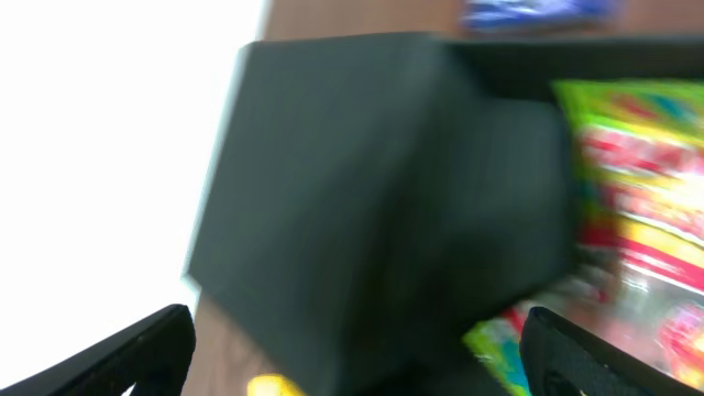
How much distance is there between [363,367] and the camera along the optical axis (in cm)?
19.3

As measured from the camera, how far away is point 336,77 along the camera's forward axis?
0.699ft

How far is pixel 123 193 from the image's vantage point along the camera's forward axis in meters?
0.387

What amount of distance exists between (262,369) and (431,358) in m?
0.199

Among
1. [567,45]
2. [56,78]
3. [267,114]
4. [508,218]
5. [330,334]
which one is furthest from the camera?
[56,78]

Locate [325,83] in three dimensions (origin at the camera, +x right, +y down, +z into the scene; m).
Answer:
(-0.018, -0.071, 0.218)

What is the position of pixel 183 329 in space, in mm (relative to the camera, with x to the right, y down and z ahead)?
(-44, 34, 91)

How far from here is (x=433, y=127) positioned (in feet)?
0.639

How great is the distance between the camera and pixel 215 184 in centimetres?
28.5

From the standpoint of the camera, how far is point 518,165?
20.8cm

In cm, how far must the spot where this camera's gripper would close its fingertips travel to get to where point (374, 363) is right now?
11.6

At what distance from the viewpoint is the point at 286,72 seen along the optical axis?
247 mm

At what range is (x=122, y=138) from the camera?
378 mm

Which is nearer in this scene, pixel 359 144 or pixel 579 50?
pixel 579 50

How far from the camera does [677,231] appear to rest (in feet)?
0.452

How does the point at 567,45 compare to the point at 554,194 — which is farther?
the point at 554,194

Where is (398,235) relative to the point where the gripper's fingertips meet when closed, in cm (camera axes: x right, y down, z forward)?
(2.5, -1.4, 9.6)

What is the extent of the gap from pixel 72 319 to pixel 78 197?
0.130 meters

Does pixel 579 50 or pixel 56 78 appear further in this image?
pixel 56 78

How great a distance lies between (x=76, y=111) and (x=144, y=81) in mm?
72

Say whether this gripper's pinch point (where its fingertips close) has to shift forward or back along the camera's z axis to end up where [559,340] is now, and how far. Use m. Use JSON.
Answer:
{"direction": "back", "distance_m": 0.017}

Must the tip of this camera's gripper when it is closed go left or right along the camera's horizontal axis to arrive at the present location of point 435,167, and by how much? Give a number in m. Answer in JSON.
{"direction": "right", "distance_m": 0.046}

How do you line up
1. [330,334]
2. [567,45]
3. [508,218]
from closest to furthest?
[567,45] < [330,334] < [508,218]

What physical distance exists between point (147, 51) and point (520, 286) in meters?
0.419

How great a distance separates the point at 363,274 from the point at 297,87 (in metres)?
0.131

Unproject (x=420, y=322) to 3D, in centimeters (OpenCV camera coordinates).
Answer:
(3.7, 7.0, 20.1)

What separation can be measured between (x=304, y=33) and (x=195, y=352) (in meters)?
0.381
